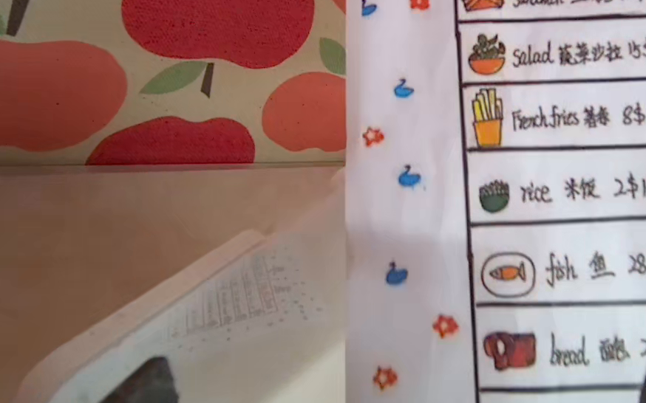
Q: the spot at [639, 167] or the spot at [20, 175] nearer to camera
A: the spot at [639, 167]
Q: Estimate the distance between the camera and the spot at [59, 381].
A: 163 millimetres
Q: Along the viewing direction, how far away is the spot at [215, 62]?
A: 527 millimetres
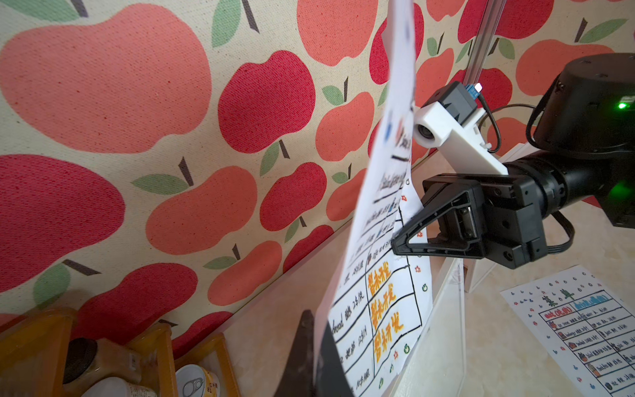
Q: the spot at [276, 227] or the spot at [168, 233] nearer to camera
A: the spot at [168, 233]
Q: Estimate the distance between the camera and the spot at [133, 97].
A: 256 millimetres
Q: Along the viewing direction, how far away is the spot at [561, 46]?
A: 563 millimetres
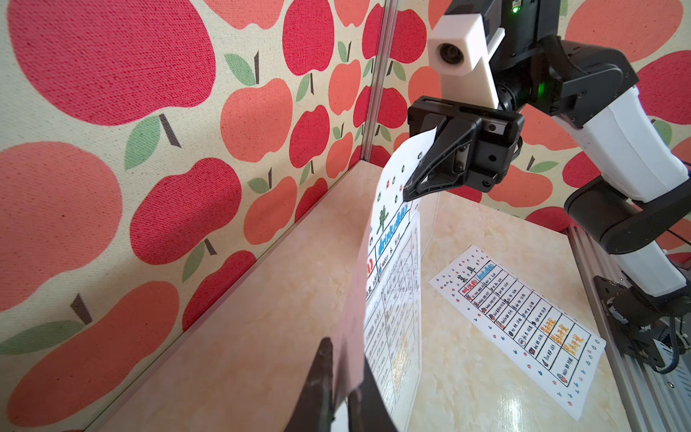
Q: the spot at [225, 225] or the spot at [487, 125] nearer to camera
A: the spot at [487, 125]
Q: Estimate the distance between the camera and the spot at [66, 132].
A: 225 millimetres
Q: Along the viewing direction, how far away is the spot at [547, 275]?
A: 616 millimetres
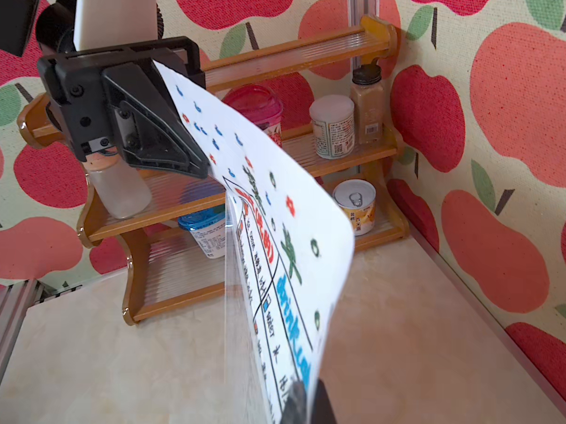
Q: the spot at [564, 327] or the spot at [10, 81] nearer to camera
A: the spot at [564, 327]
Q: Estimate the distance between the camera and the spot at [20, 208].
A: 584 millimetres
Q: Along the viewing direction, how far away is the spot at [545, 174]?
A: 318 millimetres
